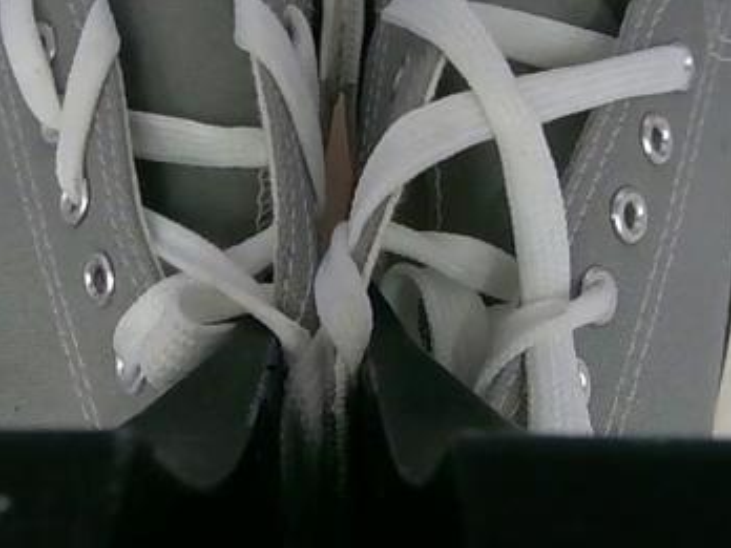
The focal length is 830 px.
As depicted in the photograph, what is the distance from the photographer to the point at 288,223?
133mm

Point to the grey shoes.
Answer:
[135,112]

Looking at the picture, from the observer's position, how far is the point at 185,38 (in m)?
0.145

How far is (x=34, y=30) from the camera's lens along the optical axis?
0.459 ft

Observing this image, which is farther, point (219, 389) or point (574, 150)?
point (574, 150)

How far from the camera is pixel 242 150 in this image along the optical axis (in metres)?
0.143

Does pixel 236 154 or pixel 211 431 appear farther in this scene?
pixel 236 154

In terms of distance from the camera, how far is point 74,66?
0.444 ft

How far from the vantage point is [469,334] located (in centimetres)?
13.2

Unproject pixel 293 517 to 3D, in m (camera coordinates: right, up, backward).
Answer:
(-0.009, -0.029, -0.103)

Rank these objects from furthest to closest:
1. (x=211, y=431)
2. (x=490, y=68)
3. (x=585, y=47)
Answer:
(x=585, y=47), (x=490, y=68), (x=211, y=431)

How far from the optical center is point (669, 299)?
14.4cm

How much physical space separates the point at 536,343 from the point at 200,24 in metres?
0.081

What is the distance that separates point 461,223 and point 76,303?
0.216 feet

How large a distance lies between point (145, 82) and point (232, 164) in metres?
0.022

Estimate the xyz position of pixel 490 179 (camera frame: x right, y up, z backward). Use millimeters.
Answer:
(21, 16, -139)

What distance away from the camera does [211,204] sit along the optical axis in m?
0.143

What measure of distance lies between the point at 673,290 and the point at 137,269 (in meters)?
0.090
